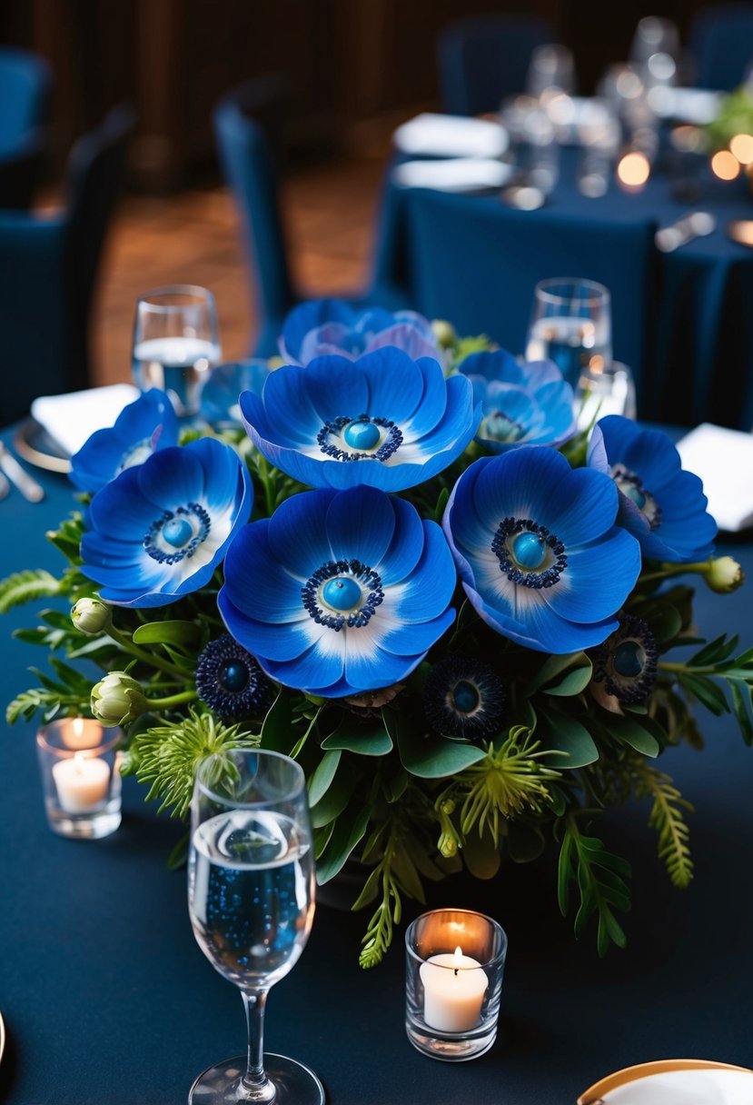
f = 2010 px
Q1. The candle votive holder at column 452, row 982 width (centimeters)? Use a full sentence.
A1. The width of the candle votive holder at column 452, row 982 is 4.6 cm.

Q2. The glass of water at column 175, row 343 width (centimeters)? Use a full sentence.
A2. The width of the glass of water at column 175, row 343 is 5.9 cm.

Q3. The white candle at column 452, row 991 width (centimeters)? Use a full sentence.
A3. The width of the white candle at column 452, row 991 is 2.9 cm.

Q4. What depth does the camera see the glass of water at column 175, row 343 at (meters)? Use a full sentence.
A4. The glass of water at column 175, row 343 has a depth from the camera of 1.406 m.

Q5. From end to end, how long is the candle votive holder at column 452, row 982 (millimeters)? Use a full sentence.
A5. The physical length of the candle votive holder at column 452, row 982 comes to roughly 72 mm.

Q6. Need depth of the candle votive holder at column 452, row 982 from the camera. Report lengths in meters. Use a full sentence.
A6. The z-distance from the camera to the candle votive holder at column 452, row 982 is 0.943 m.

